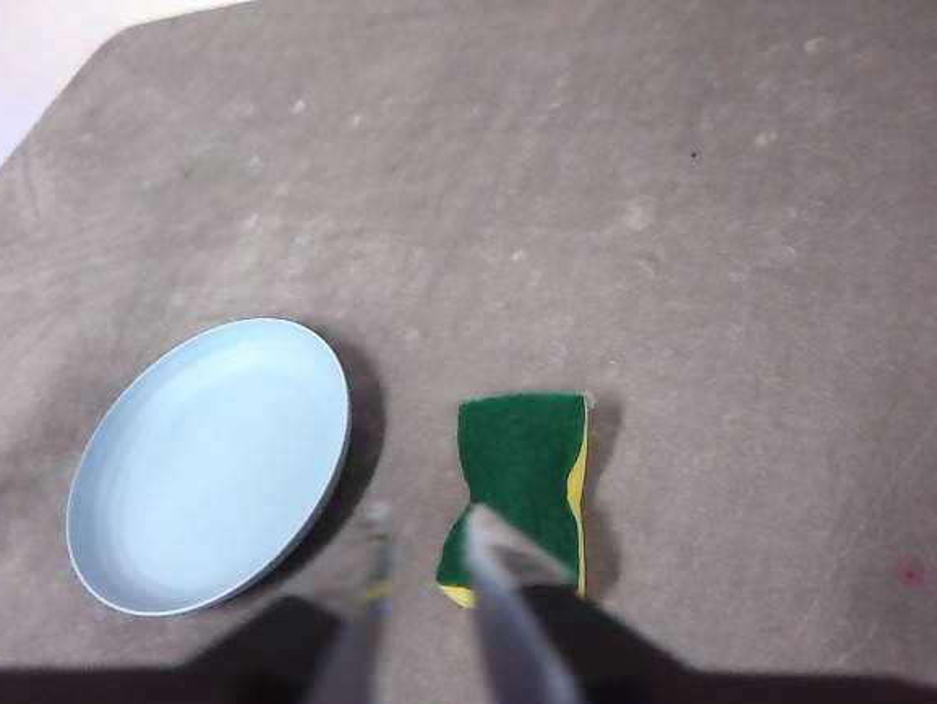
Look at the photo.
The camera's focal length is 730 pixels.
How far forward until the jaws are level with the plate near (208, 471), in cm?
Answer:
30.2
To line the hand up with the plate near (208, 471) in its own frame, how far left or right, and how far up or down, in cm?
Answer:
left by 14.2, down by 14.7
